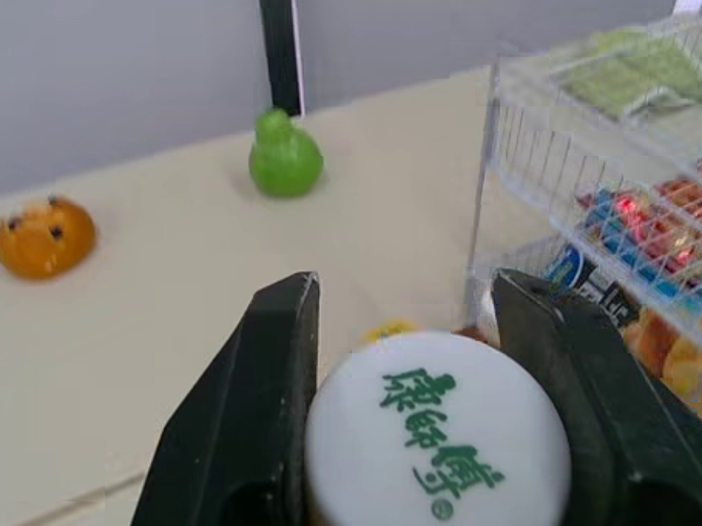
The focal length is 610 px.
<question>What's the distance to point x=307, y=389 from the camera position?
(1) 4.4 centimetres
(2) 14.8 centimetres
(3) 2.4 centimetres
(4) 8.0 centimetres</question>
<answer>4</answer>
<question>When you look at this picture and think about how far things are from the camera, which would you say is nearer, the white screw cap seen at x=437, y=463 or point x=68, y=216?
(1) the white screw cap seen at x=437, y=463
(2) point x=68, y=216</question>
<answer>1</answer>
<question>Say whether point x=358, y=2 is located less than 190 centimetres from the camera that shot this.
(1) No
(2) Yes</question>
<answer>2</answer>
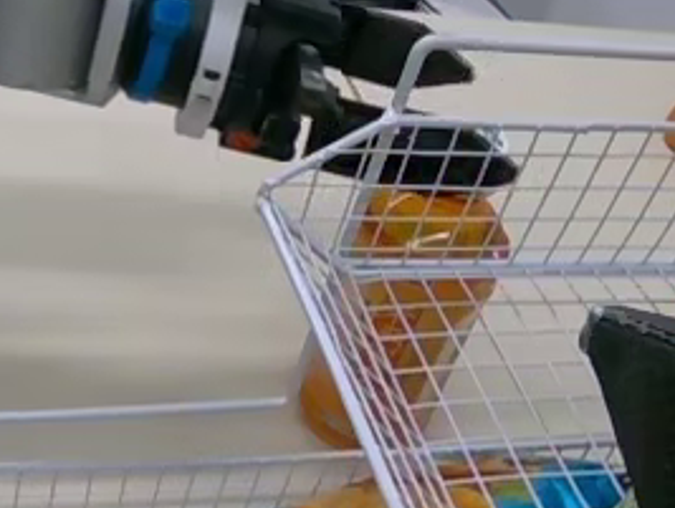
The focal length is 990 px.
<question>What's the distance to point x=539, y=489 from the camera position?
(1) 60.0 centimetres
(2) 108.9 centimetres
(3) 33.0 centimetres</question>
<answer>3</answer>
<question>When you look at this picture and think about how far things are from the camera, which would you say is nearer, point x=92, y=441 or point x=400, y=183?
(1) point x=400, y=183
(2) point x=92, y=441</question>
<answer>1</answer>
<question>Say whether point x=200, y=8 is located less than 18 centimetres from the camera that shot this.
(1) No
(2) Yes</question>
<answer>1</answer>
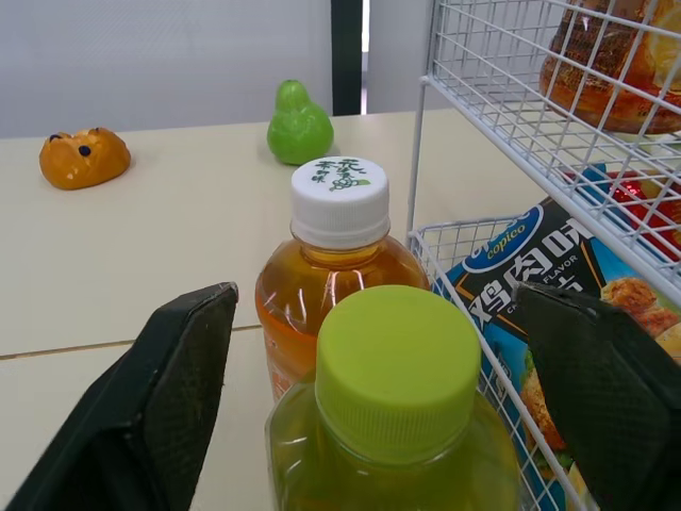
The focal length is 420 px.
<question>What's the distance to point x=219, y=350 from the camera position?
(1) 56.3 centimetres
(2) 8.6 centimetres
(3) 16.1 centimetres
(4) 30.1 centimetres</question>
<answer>2</answer>
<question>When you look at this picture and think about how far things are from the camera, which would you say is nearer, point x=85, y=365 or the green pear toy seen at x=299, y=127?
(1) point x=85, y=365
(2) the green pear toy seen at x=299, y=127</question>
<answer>1</answer>
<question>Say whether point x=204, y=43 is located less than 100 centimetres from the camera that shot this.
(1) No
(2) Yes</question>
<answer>2</answer>
